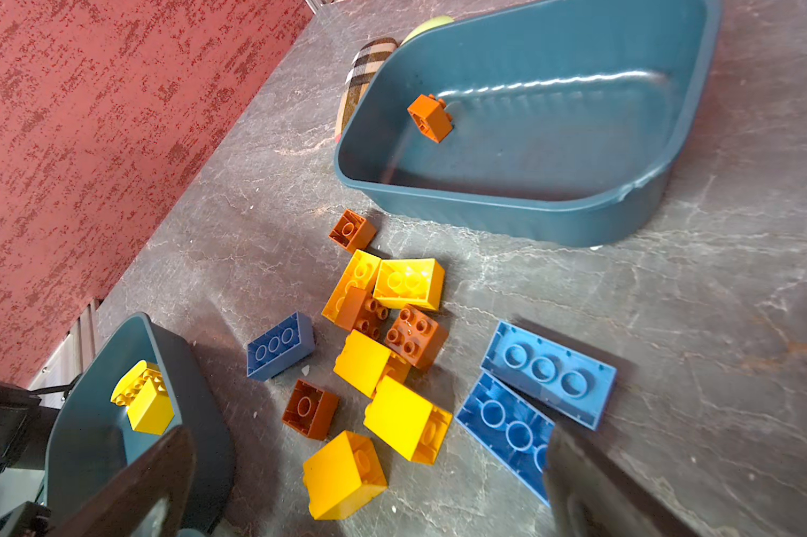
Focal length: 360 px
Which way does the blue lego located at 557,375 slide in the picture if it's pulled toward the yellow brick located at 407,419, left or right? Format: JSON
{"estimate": "left"}
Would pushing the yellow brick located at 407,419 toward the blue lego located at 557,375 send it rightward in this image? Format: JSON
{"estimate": "yes"}
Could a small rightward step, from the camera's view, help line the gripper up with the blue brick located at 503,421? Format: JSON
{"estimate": "yes"}
